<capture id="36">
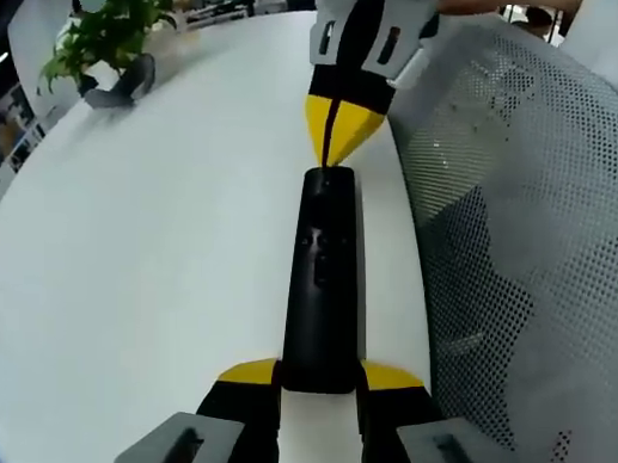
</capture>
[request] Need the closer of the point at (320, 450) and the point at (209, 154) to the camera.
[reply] The nearer one is the point at (320, 450).
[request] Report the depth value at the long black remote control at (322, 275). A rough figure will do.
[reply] Estimated at 126 millimeters.
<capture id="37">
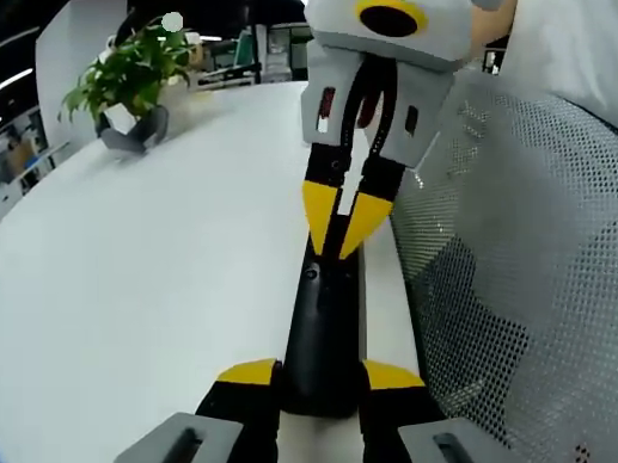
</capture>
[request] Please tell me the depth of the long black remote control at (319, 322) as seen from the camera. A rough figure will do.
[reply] 134 millimeters, roughly.
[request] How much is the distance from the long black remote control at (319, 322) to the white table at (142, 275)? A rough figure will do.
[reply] Around 157 millimeters, point to point.
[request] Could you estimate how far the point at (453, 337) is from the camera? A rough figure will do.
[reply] 139 millimeters, roughly.
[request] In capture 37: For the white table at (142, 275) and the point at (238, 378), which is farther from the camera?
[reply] The white table at (142, 275) sits farther back.
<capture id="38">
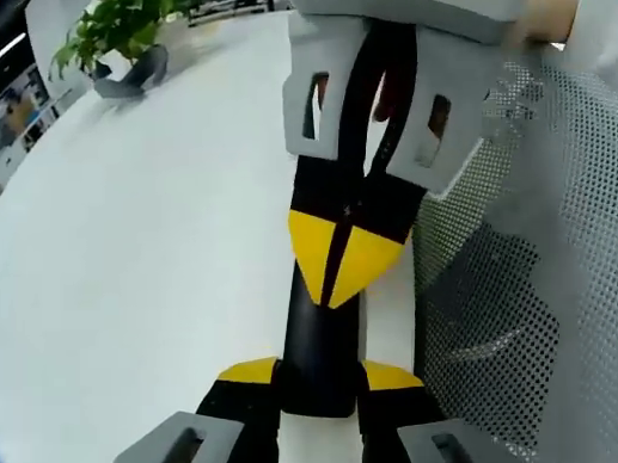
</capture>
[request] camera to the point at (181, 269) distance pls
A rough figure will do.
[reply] That's 161 millimeters.
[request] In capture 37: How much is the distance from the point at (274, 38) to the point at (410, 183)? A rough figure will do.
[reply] Estimated: 6721 millimeters.
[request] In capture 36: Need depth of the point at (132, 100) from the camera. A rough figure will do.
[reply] 350 millimeters or so.
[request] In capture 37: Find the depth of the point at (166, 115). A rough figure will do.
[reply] 465 millimeters.
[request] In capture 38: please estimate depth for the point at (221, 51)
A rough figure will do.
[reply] About 463 millimeters from the camera.
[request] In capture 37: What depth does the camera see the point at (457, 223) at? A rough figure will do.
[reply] Estimated at 172 millimeters.
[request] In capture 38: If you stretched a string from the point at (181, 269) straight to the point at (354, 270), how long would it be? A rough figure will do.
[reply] Just about 123 millimeters.
